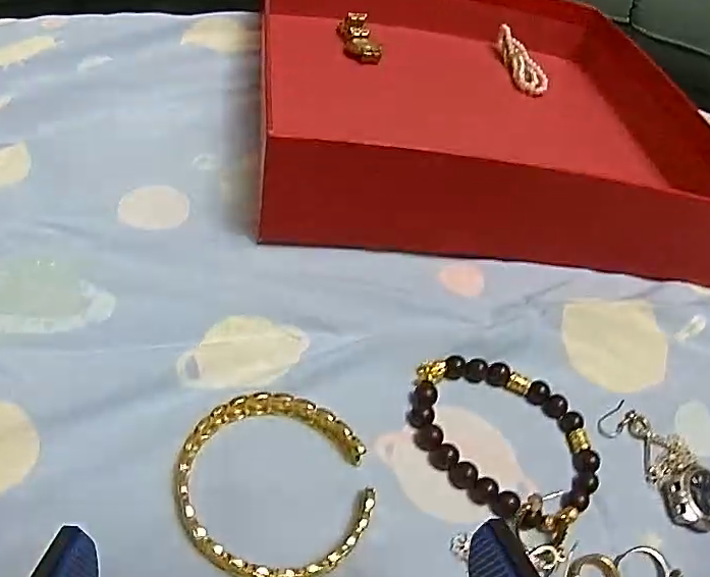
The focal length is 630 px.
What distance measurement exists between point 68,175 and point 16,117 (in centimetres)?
6.4

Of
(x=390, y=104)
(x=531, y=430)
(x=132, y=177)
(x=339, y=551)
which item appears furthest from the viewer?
(x=390, y=104)

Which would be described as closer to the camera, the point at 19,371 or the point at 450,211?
the point at 19,371

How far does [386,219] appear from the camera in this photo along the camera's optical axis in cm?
23.6

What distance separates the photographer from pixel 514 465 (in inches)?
7.56

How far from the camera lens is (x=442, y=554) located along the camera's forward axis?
6.58 inches

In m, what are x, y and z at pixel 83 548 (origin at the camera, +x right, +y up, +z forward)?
(-0.049, -0.047, 0.100)

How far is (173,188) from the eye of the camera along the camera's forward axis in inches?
10.14

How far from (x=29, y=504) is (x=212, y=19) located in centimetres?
32.3

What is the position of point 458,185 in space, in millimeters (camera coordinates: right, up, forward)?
(38, 38, 226)

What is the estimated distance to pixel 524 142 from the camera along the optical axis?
1.103 feet

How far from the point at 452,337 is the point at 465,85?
208 mm

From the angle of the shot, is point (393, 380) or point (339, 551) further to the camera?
point (393, 380)

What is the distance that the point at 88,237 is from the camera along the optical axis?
229mm

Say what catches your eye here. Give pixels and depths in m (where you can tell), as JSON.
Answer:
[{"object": "red tray", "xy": [487, 210], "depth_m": 0.236}, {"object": "pink pearl strand", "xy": [523, 57]}, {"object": "gold charm", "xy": [360, 37], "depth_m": 0.374}, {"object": "dark bead bracelet", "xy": [507, 439]}, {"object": "gold cuff bracelet", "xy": [275, 488]}]

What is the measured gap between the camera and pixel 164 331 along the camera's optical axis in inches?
8.02

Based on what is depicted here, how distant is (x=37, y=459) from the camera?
0.533 feet
